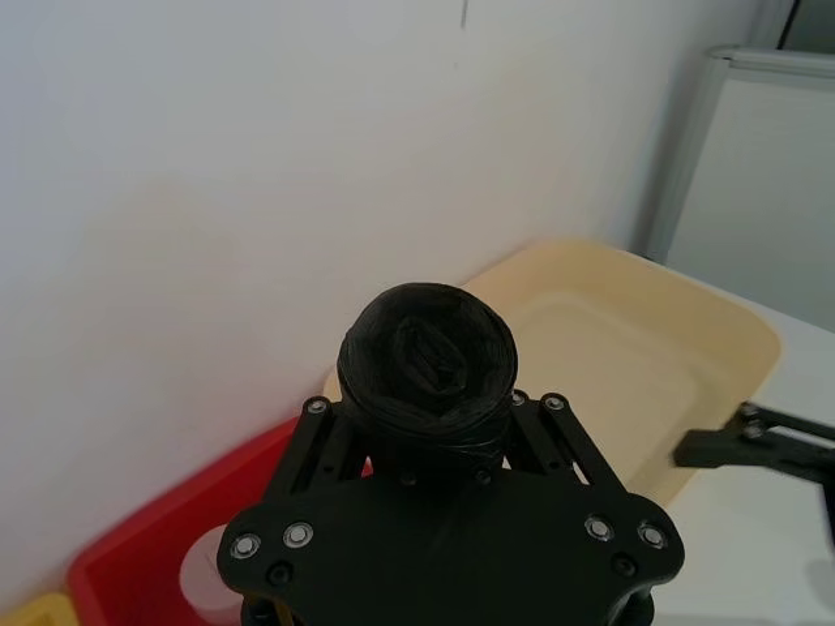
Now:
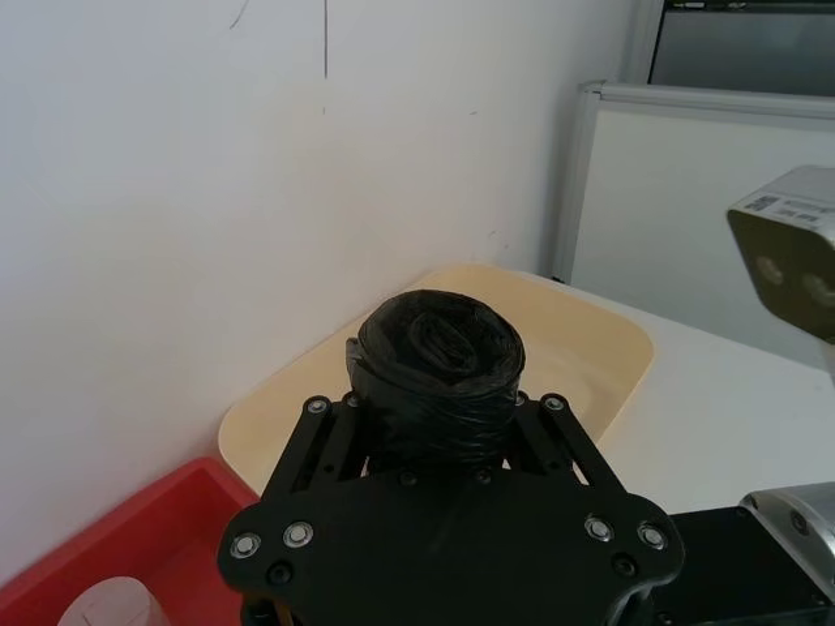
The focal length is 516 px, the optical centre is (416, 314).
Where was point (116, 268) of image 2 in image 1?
[249, 221]
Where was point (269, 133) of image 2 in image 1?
[401, 89]
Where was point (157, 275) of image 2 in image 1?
[283, 231]
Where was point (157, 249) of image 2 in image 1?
[286, 205]
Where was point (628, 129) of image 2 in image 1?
[758, 101]
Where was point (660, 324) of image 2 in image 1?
[771, 316]
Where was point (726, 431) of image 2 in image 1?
out of view
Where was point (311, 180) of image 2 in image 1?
[433, 141]
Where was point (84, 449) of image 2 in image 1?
[204, 397]
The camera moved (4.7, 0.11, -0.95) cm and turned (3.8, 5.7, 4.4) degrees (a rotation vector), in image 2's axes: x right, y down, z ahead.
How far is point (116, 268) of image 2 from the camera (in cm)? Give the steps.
Same point in image 1: (249, 221)
Lens distortion: small
Corrected for the turn = (249, 221) rotated by (-3.8, -5.7, -4.4) degrees = (186, 268)
Parallax in x = 186 - 116 = 70 px
Pixels from centre = 186 - 416 = -230 px
Depth = (focal length · move right - pixels from centre · move ahead) / parallax = (516 · 4.7 - (-230) · (-0.95)) / 70 = (2425.2 - 218.5) / 70 = 2206.7 / 70 = 31.5 cm
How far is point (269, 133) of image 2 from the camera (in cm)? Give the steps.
Same point in image 1: (401, 89)
Lens distortion: small
Corrected for the turn = (401, 89) rotated by (-3.8, -5.7, -4.4) degrees = (335, 130)
Parallax in x = 335 - 269 = 66 px
Pixels from centre = 335 - 416 = -81 px
Depth = (focal length · move right - pixels from centre · move ahead) / parallax = (516 · 4.7 - (-81) · (-0.95)) / 66 = (2425.2 - 76.95) / 66 = 2348.25 / 66 = 35.6 cm
